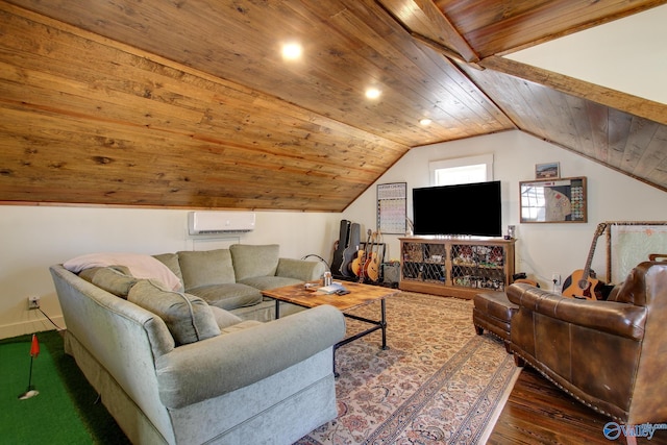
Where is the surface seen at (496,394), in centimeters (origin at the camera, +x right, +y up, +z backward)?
(108, -114, -217)

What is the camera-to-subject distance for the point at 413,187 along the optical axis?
18.5ft

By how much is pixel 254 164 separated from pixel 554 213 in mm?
3972

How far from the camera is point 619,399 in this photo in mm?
1618

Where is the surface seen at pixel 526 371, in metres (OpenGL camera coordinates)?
(1.47, -1.13, -2.47)

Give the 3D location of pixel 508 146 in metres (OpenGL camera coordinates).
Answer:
(2.51, 1.09, -4.69)

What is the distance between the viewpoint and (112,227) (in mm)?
3676

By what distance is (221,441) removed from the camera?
1.37 m

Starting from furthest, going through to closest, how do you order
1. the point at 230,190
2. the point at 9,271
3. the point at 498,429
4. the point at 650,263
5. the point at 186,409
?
the point at 230,190
the point at 9,271
the point at 498,429
the point at 650,263
the point at 186,409

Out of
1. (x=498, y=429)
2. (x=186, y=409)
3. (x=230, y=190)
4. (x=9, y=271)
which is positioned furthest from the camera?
(x=230, y=190)

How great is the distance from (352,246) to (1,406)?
4.62 meters

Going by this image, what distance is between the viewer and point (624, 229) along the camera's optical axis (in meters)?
3.74

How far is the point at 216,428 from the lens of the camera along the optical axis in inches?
53.6

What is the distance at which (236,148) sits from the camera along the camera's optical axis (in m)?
3.71

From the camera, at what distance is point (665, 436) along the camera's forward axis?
1.74 m

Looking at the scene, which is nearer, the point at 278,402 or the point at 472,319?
the point at 278,402

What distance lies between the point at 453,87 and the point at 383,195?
2.97 meters

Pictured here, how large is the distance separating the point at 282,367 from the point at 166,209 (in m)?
3.30

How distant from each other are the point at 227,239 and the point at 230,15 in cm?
325

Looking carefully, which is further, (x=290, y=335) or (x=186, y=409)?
(x=290, y=335)

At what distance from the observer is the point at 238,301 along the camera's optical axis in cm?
328

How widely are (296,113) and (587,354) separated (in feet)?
10.4

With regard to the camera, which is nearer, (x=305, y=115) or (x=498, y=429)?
(x=498, y=429)
